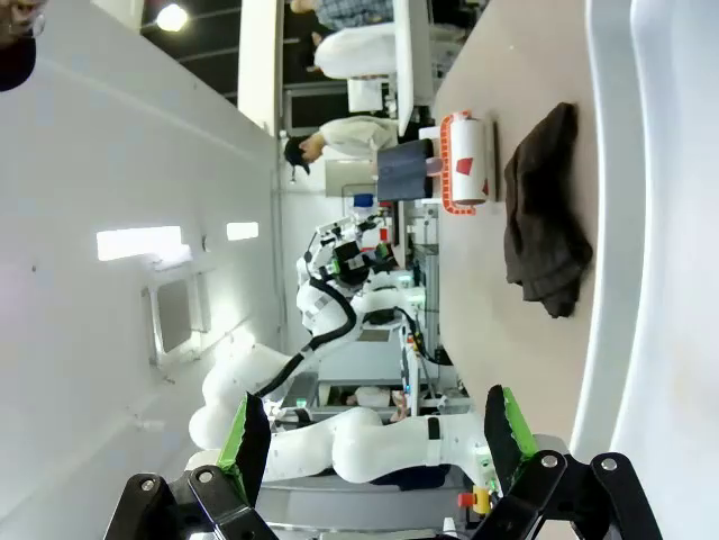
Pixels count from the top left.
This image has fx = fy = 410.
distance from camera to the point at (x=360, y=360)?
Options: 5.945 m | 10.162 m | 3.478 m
5.945 m
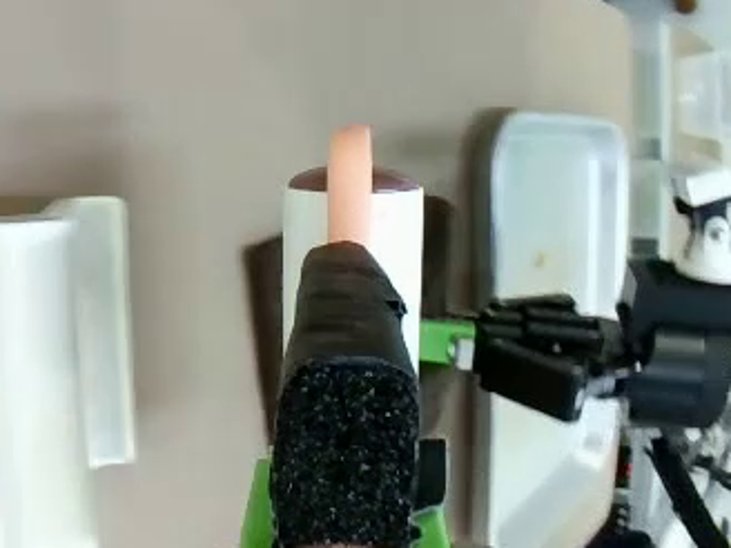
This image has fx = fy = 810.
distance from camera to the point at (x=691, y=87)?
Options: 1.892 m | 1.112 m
1.892 m
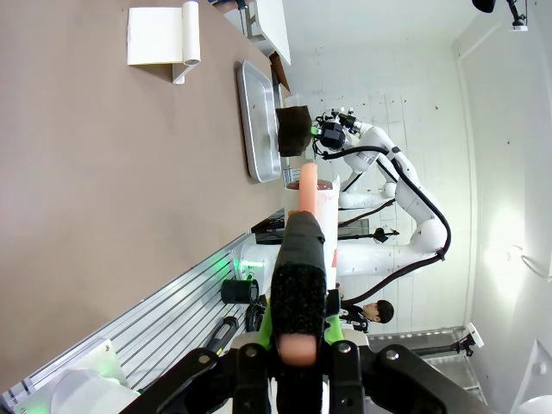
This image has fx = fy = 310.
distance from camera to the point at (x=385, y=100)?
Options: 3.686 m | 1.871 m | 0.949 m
3.686 m
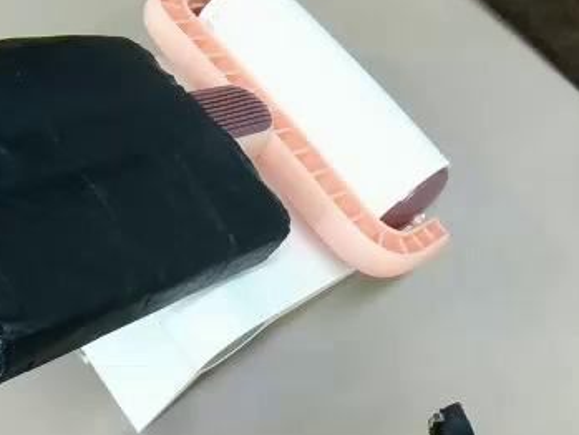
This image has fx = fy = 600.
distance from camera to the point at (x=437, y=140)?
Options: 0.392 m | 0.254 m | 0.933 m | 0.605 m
0.254 m
